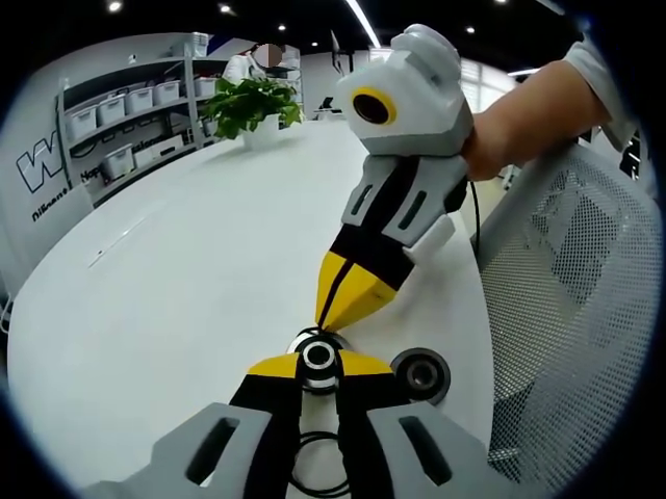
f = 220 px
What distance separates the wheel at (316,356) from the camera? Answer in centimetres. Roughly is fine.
12
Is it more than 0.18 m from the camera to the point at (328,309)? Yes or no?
no
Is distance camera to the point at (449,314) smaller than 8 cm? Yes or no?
no
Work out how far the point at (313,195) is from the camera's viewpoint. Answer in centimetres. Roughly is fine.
35
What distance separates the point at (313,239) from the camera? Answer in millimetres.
251
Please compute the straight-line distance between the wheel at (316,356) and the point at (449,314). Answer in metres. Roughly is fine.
0.12
